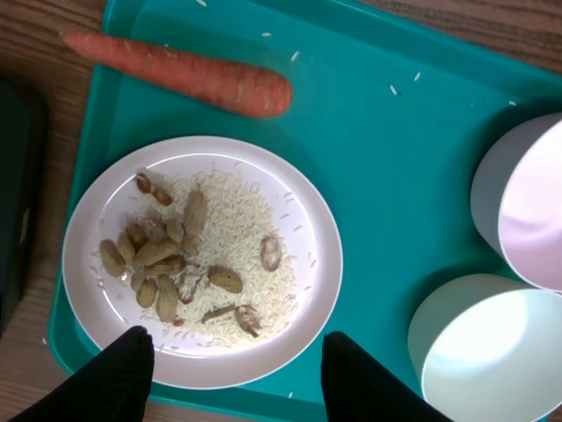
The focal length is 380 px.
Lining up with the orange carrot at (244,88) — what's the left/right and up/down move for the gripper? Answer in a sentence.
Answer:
In its own frame, the gripper should go toward the orange carrot by 3 mm right and 41 mm up.
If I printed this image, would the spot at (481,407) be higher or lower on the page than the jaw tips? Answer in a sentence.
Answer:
The spot at (481,407) is lower in the image.
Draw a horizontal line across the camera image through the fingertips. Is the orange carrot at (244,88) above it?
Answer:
Yes.
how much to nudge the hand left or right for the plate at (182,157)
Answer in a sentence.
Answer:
I need to move sideways to line up with the plate, and the move is 36 mm left.
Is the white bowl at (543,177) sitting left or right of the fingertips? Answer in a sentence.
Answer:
The white bowl at (543,177) lies to the gripper's right.
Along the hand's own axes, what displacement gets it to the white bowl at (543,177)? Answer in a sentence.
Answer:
In the end effector's own frame, reaching the white bowl at (543,177) takes a move of 215 mm right, 23 mm down and 179 mm forward.
